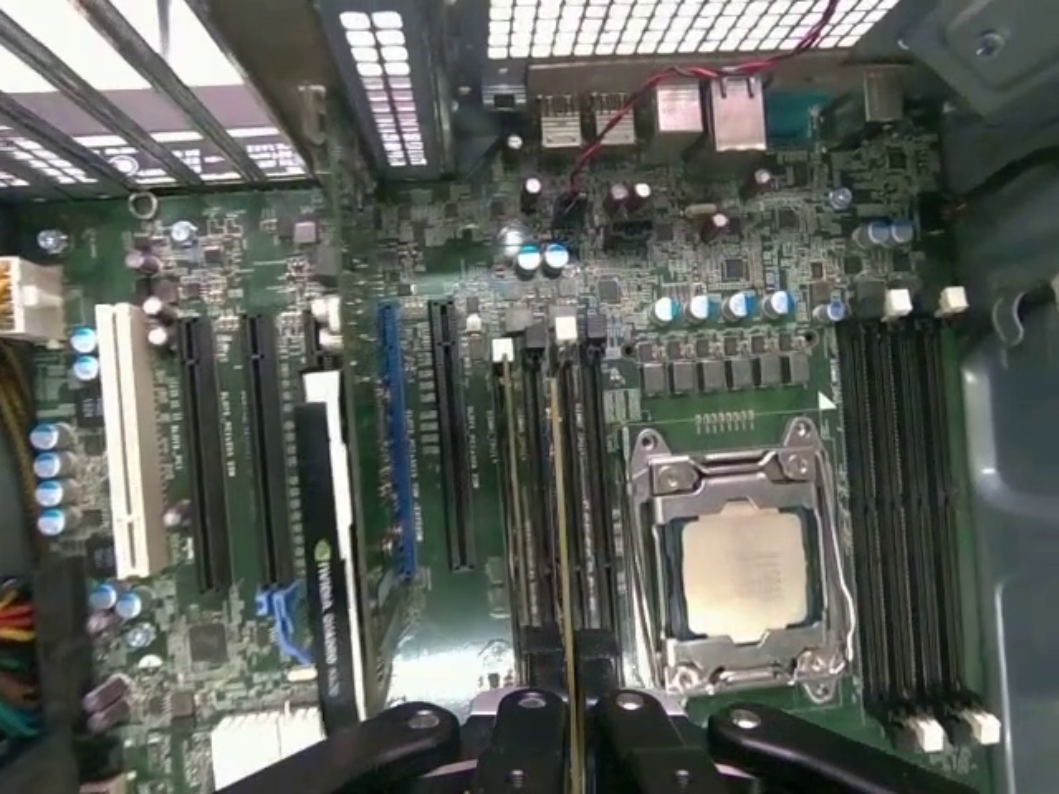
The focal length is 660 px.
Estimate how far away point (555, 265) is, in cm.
21.9
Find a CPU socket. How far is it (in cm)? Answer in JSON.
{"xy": [740, 594], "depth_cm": 22.4}
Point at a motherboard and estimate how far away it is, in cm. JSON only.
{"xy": [586, 387], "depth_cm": 22.6}
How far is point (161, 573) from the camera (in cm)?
21.6
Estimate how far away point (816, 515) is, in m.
0.229
